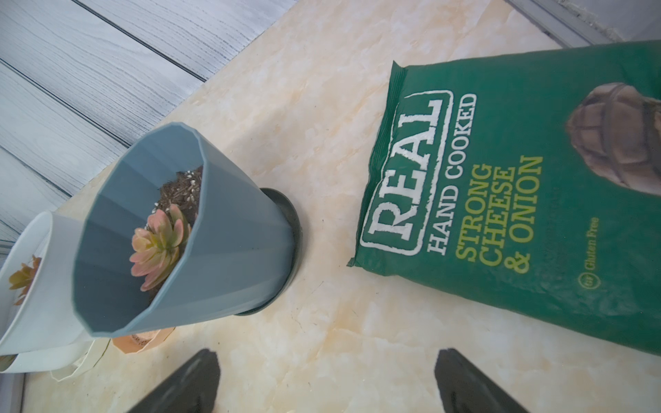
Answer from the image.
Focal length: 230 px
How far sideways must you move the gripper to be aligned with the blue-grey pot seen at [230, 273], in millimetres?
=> Left 65 mm
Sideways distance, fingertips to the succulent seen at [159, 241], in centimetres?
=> Left 12.3 cm
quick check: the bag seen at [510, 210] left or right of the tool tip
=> Right
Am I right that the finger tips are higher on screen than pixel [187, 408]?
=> Yes
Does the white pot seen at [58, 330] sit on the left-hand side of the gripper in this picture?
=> Yes
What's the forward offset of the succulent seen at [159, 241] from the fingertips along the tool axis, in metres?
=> 0.079 m
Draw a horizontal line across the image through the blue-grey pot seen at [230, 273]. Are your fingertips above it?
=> No
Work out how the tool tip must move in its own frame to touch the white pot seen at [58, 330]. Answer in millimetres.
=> Left 245 mm, down 88 mm, forward 80 mm
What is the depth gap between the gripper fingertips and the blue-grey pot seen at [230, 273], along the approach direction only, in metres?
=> 0.059 m
